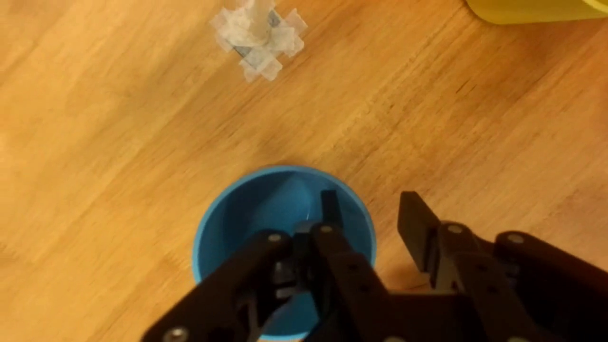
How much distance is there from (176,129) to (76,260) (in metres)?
0.11

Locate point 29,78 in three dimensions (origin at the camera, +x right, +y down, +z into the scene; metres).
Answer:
(-0.157, -0.054, 0.198)

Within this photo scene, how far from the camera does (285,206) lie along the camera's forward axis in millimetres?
228

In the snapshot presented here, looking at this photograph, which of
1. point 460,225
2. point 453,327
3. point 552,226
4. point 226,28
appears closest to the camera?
point 453,327

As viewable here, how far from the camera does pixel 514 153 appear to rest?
9.43 inches

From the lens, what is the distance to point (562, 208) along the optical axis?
0.25 m

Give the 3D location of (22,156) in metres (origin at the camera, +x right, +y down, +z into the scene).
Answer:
(-0.168, -0.010, 0.207)

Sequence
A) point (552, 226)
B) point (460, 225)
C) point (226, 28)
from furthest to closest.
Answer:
point (552, 226) → point (226, 28) → point (460, 225)

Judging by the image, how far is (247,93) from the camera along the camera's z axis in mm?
212

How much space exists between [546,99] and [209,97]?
8.66 inches

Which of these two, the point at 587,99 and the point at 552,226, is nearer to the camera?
the point at 587,99

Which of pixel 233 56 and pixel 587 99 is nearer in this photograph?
pixel 233 56

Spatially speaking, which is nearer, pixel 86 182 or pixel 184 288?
pixel 86 182

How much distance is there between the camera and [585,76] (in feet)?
0.76

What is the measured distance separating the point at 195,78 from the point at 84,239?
12.6 centimetres

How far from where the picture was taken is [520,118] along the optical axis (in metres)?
0.23

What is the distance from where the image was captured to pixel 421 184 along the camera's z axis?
238 millimetres

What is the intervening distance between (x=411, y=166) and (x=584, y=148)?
126mm

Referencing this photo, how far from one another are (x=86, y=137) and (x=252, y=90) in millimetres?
103

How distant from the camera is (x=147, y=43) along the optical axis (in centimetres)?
20.0

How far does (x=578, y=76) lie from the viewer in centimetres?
23.1

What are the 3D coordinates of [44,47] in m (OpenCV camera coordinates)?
(-0.145, -0.070, 0.195)

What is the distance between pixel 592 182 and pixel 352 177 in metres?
0.18
